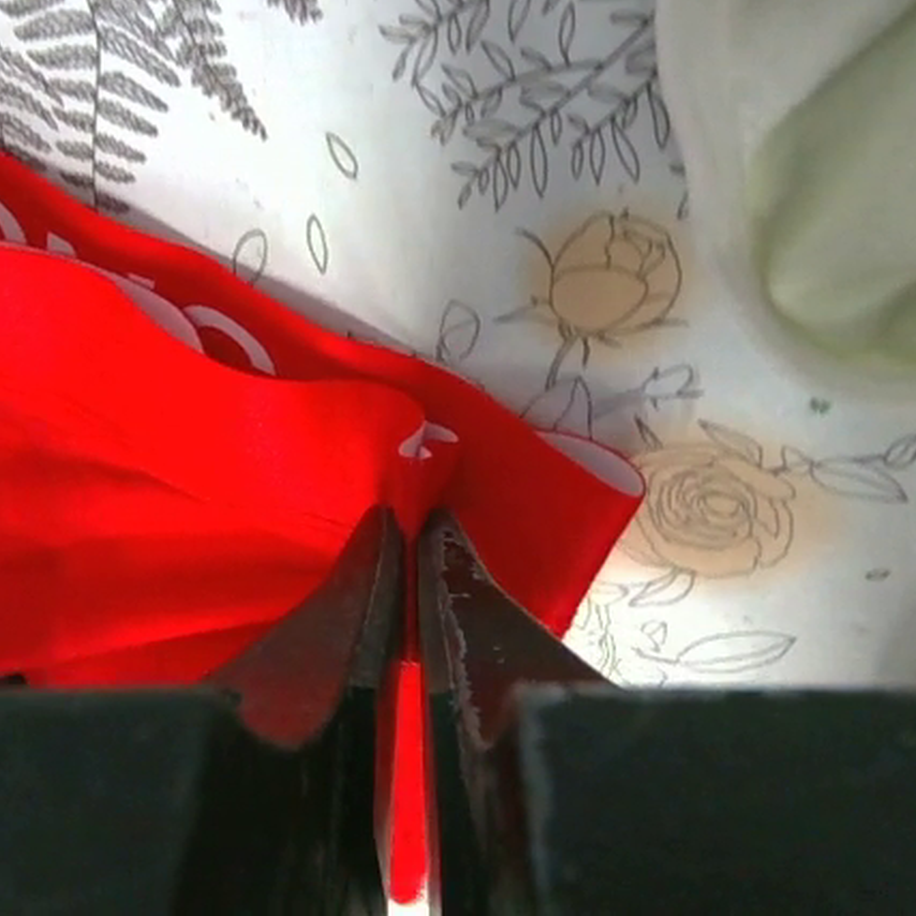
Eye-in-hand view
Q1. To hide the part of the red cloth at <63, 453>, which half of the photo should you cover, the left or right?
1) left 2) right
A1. 1)

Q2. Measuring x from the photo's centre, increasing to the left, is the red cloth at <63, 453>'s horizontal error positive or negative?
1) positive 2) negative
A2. 1)

